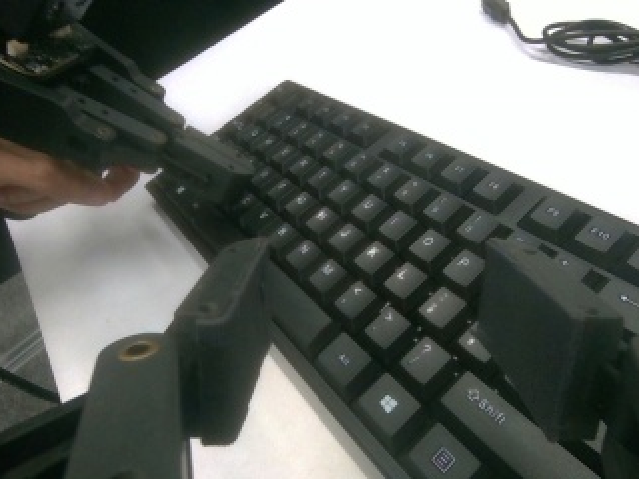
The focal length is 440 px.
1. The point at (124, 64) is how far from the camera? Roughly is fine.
23 cm.
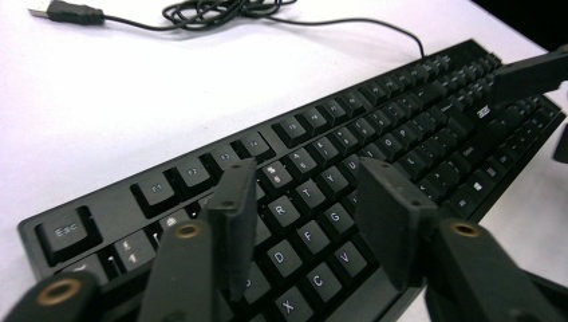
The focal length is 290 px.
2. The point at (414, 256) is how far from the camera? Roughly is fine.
7 cm.
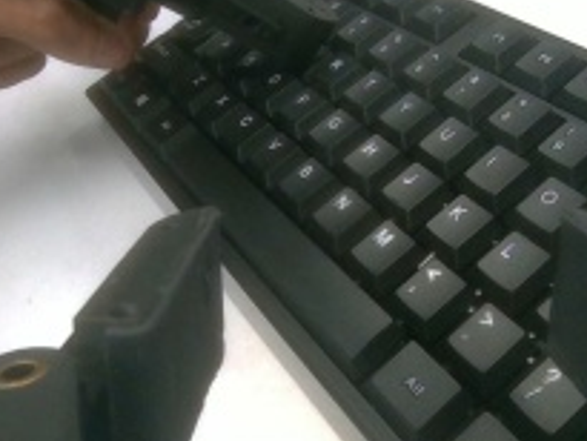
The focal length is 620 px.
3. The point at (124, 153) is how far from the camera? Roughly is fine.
26 cm.
